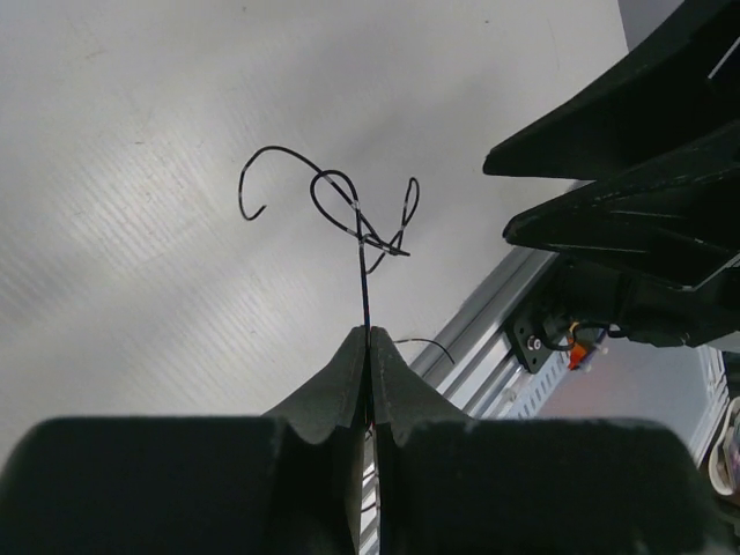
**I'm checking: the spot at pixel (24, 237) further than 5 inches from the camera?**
yes

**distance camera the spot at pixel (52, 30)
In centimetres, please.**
about 20.4 centimetres

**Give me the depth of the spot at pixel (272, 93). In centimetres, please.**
about 26.8 centimetres

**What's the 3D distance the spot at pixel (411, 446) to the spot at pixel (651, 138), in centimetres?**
about 22.2 centimetres

